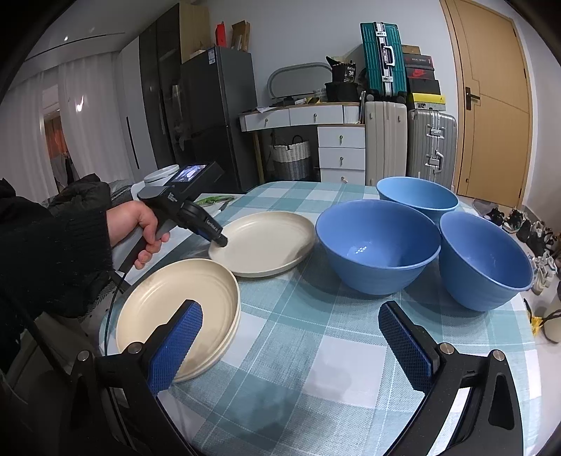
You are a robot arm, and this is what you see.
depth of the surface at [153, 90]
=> Approx. 159.1cm
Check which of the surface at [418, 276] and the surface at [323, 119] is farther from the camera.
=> The surface at [323, 119]
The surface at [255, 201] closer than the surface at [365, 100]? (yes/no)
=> Yes
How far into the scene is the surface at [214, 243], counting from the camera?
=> Approx. 38.4cm
